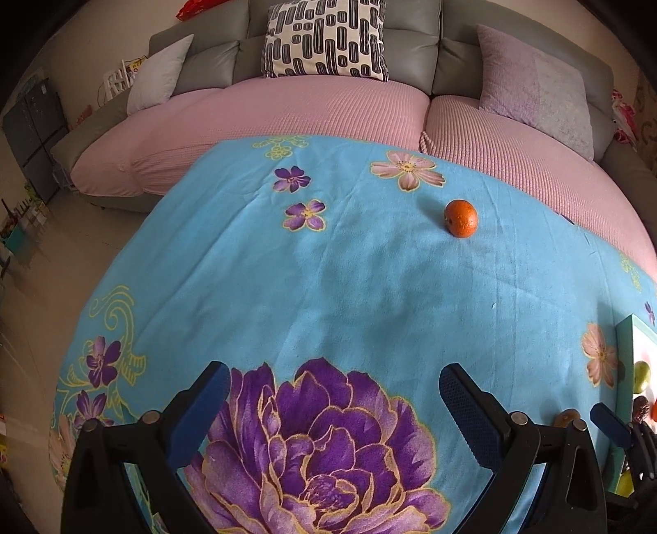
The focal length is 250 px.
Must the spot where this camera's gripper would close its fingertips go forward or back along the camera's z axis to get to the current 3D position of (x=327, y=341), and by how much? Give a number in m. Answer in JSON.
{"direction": "forward", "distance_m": 0.038}

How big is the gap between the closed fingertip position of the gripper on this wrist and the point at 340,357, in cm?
3.5

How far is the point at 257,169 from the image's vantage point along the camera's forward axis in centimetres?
27.0

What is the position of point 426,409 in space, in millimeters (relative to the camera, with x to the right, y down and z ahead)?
(61, 78, 143)

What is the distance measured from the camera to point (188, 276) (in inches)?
7.64

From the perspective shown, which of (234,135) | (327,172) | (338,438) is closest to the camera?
(338,438)

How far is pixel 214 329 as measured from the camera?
171 millimetres

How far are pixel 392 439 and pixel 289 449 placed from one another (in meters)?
0.064

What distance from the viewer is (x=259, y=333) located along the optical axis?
0.171 meters

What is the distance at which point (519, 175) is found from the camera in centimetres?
29.7

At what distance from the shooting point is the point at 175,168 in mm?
465

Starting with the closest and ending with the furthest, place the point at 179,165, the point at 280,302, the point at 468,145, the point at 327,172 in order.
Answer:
1. the point at 280,302
2. the point at 327,172
3. the point at 468,145
4. the point at 179,165

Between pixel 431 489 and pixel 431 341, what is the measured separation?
0.105 meters

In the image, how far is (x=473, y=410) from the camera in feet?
0.247

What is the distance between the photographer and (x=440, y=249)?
209 mm

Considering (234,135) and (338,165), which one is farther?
(234,135)

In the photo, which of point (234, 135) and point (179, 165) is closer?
point (234, 135)

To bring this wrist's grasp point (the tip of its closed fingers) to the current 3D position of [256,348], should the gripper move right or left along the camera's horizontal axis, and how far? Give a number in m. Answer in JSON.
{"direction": "left", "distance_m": 0.052}

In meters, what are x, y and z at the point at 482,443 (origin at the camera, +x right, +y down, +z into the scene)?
(0.053, 0.054, 0.065)

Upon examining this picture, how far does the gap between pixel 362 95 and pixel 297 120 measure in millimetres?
190

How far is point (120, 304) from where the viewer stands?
17.5 centimetres

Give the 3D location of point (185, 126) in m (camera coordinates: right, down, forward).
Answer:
(-0.362, -0.402, 0.445)

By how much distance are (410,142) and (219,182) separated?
318 mm

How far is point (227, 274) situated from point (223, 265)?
1.1cm

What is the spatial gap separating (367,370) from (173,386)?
0.457ft

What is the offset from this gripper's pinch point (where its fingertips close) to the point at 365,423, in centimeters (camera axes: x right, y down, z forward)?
(2.0, 4.8, 1.0)

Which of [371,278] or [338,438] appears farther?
[371,278]
